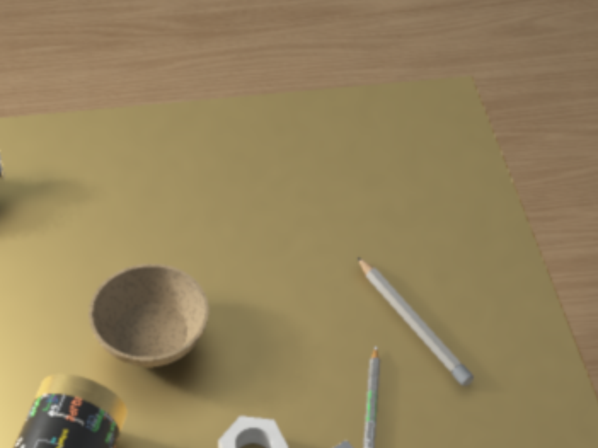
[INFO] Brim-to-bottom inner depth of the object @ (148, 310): 2.6 cm
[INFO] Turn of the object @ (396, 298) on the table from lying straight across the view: 56 degrees
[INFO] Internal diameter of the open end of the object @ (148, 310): 7.7 cm
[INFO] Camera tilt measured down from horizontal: 49 degrees
